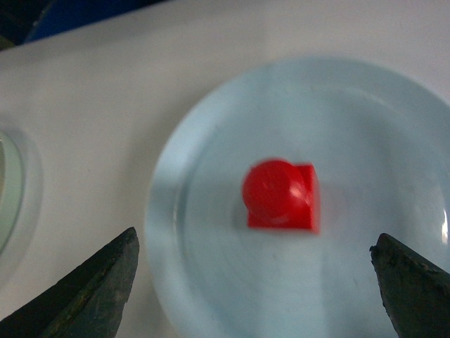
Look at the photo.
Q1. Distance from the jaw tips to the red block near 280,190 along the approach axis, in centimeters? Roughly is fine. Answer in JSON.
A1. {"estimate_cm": 2}

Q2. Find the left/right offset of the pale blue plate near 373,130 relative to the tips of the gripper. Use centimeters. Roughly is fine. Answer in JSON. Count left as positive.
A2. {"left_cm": -7}

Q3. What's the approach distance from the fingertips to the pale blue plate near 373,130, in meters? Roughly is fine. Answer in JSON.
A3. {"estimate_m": 0.07}

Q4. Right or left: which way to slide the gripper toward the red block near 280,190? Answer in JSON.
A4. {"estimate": "right"}

